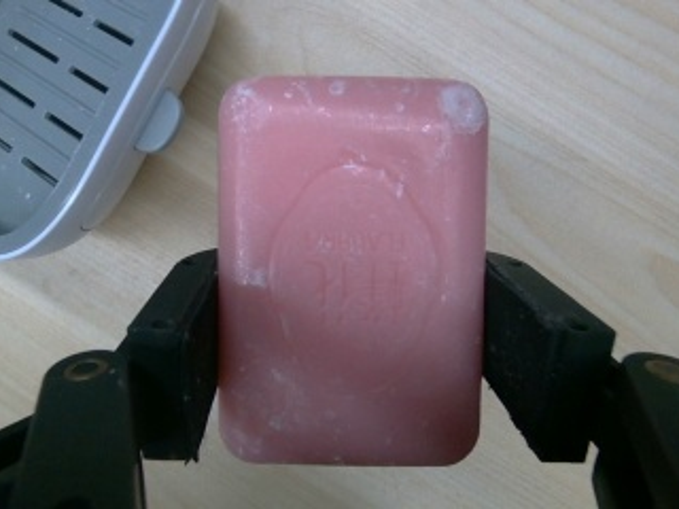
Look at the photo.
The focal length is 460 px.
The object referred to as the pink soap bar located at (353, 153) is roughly 7 cm long.
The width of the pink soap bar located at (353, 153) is 5 cm.
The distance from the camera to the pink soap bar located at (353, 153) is 8 cm.
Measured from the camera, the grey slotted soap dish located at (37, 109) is 15 cm away.
